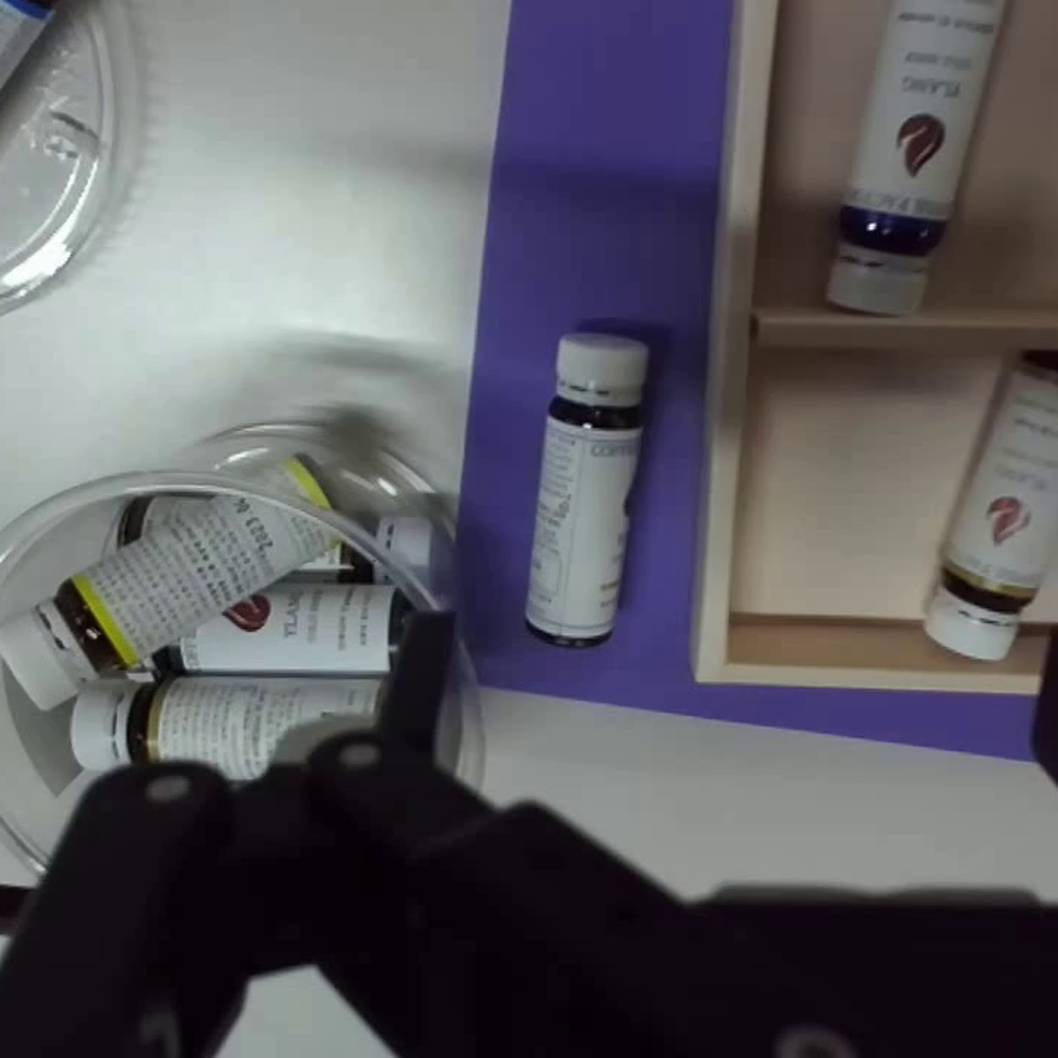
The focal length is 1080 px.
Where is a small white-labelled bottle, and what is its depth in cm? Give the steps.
Position in the image: (595, 428)
Opposite edges: (565, 646), (606, 334)
Size in the image = √((606 - 565)² + (646 - 334)²) = 315 px
Actual size ≈ 7.9 cm
Distance = focal length × actual size / size in the image = 1080 × 7.9 / 315 = 27.1 cm
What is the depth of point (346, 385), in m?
0.278
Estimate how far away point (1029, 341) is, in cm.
25.1
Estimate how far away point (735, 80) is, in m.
0.232
